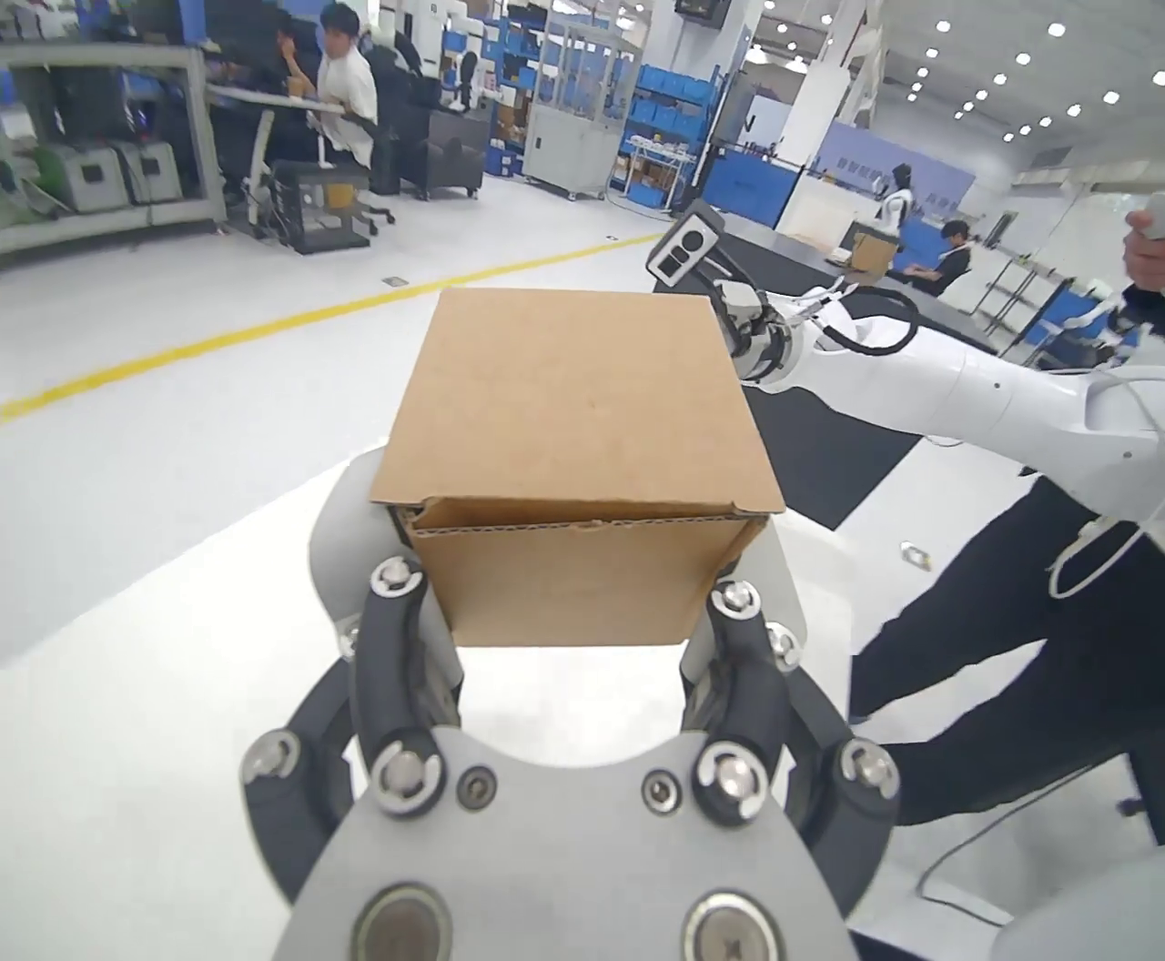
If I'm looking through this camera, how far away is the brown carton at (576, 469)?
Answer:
about 0.092 m
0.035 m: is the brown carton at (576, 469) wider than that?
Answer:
yes
